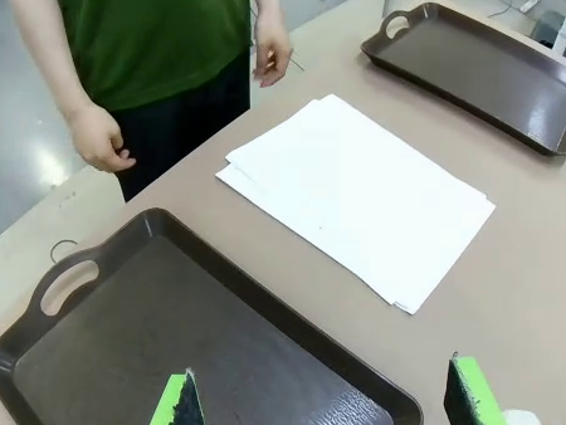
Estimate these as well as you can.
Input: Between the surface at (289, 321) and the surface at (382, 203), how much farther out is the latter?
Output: 11.3 cm
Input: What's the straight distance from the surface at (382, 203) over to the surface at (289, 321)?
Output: 20.4 cm
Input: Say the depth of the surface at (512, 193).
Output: 57.6 cm
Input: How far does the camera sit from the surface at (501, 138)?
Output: 64.1 cm
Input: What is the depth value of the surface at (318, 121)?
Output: 65.2 cm
